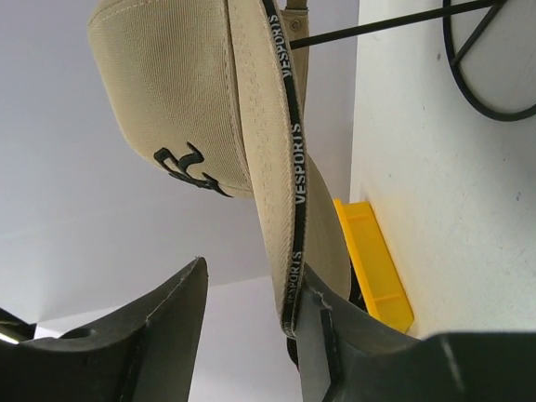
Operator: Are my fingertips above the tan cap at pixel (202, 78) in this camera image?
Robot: no
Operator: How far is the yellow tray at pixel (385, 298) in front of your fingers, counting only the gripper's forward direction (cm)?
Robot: approximately 17.8 centimetres
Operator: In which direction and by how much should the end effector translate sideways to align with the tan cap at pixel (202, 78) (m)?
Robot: left: 0.023 metres
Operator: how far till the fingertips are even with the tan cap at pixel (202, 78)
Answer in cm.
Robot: approximately 7.6 centimetres
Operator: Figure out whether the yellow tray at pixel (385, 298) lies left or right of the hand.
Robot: right
